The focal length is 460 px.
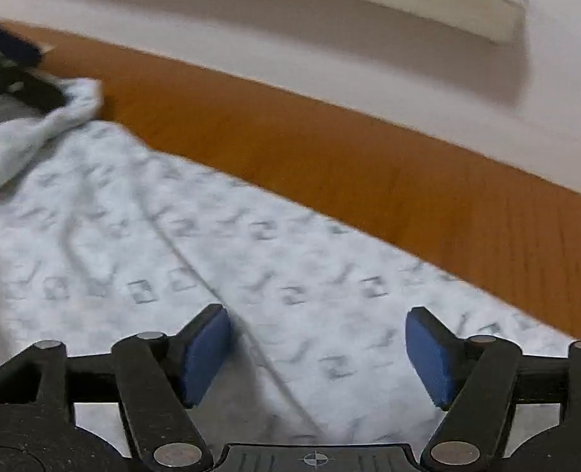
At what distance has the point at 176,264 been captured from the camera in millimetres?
175

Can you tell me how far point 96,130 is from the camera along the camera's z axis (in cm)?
23.3

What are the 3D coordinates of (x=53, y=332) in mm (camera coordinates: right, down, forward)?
(-78, 33, 143)

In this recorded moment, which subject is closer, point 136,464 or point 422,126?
point 136,464

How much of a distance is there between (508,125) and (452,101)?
0.135 feet

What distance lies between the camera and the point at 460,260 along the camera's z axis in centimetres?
21.8

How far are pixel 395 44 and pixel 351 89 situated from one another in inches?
1.80

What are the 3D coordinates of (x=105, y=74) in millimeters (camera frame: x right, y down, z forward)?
(-134, -113, 311)

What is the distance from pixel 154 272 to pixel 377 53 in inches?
8.38

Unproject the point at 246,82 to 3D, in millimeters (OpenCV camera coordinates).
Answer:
(-32, -107, 326)

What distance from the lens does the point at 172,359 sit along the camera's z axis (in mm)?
95

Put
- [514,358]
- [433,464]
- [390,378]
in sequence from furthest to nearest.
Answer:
[390,378], [514,358], [433,464]

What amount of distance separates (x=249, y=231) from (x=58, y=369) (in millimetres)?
124

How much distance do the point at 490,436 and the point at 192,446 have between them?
0.042 m

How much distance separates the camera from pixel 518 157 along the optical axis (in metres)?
0.298

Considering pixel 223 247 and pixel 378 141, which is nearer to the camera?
pixel 223 247

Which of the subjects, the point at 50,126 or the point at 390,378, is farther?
the point at 50,126

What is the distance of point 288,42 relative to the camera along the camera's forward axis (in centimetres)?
31.6

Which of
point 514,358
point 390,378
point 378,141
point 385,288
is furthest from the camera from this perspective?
point 378,141

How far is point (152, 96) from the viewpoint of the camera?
29.5 cm

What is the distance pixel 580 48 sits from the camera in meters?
0.244

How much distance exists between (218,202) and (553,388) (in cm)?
16.0

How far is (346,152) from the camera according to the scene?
0.275 m
